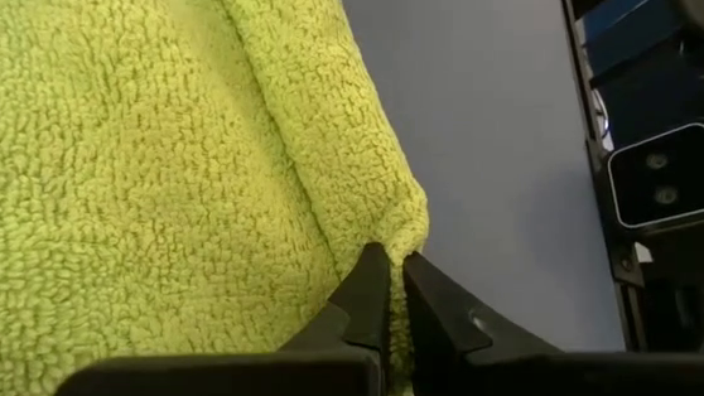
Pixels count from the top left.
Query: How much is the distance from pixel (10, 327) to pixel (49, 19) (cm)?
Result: 6.9
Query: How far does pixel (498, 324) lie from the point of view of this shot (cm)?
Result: 6.6
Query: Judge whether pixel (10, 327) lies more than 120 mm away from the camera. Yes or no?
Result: No.
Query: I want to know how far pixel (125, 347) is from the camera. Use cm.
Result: 8.6
